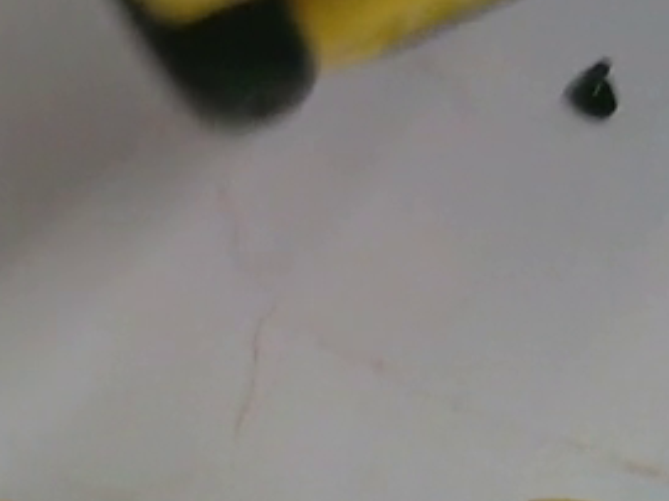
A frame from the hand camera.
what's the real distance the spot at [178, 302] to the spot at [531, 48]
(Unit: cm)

approx 18.9 cm

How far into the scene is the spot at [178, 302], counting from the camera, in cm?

The camera is 27.7 cm from the spot at [178, 302].

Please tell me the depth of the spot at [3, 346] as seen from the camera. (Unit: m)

Close to 0.256 m.

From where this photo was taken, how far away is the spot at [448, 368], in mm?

About 279 mm.

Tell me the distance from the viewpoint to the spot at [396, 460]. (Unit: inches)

Its depth is about 10.1 in.

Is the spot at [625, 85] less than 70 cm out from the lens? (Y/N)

Y

